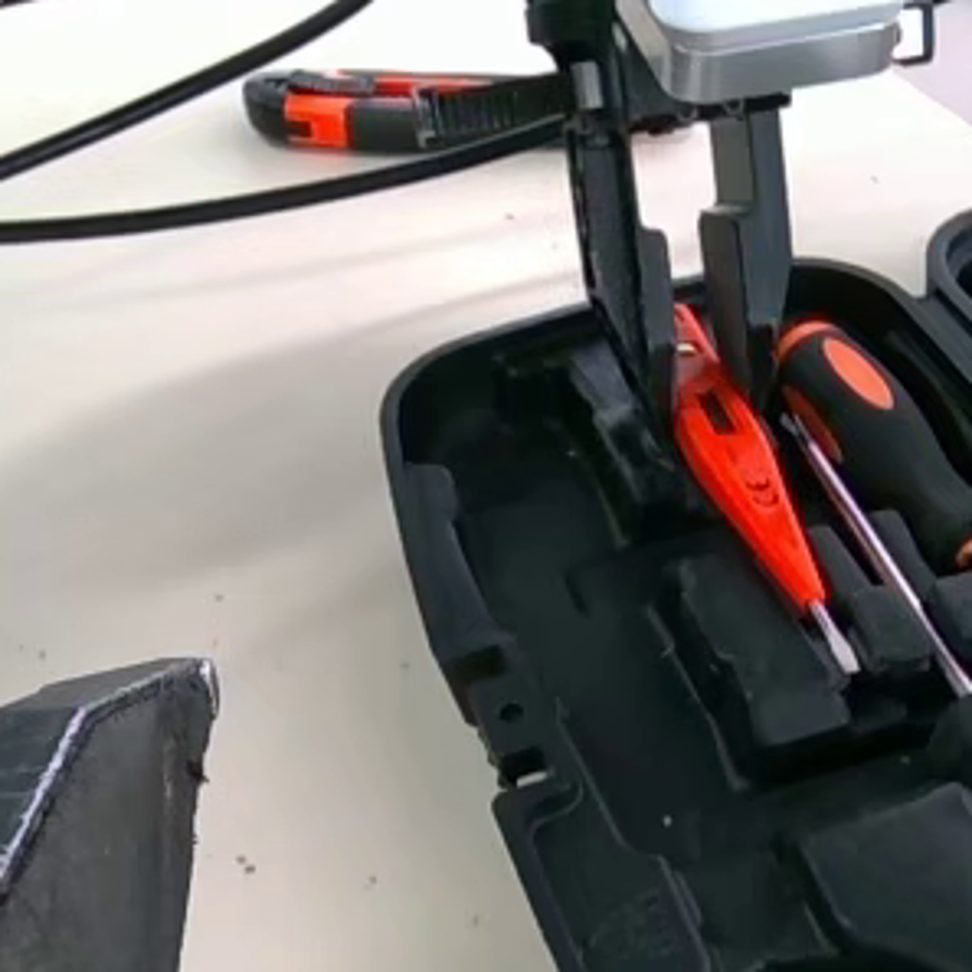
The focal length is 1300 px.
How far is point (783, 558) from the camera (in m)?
0.269
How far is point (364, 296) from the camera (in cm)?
39.8
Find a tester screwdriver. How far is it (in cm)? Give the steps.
Location: (846, 394)
Opposite edges: (861, 496), (935, 436)
Apparent size = √((935 − 861)² + (496 − 436)²) = 95 px
Physical size ≈ 2.2 cm
Distance from the camera = focal length × physical size / apparent size = 1300 × 2.2 / 95 = 30.1 cm
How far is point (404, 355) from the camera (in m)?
0.376
